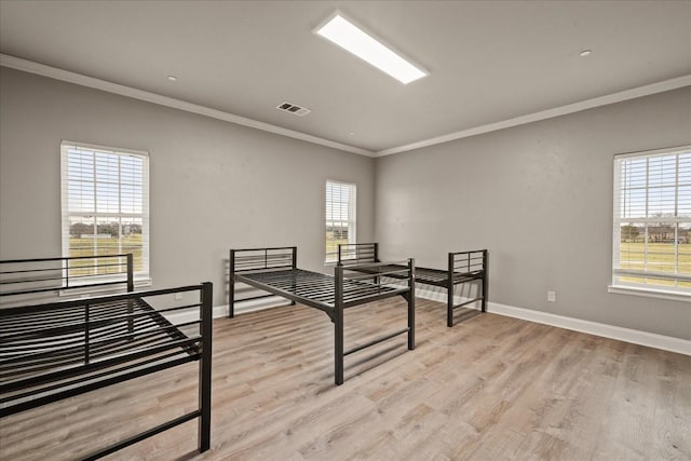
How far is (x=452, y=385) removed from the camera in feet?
8.05

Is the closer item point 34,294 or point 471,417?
point 471,417

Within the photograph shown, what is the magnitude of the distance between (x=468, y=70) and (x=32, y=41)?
146 inches

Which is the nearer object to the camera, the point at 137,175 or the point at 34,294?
the point at 34,294

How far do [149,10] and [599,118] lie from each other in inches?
176

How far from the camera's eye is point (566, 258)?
383 cm

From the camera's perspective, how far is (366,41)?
2514mm

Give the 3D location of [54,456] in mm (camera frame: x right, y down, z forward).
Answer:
(-1552, 1204, 1684)

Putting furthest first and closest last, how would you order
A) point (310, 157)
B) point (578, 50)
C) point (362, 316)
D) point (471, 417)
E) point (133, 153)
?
point (310, 157), point (362, 316), point (133, 153), point (578, 50), point (471, 417)

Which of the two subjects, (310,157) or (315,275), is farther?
(310,157)

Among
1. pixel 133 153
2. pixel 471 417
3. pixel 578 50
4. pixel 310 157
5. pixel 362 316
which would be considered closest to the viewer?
pixel 471 417

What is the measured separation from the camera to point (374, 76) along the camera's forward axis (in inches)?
121

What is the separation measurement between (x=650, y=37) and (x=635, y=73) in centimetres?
71

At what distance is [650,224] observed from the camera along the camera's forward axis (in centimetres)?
334

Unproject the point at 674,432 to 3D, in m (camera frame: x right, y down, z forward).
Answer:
(2.02, 1.24, 1.94)

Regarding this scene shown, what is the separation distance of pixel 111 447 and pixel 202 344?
0.56 meters

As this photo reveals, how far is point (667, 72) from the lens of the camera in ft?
9.70

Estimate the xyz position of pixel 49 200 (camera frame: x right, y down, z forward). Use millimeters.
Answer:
(-2823, -288, 3006)

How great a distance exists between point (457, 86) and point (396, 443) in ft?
10.6

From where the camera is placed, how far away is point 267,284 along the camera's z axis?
3.55 m

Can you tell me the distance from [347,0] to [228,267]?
10.9 feet

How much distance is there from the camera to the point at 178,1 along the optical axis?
210cm

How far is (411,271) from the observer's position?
3.18 meters
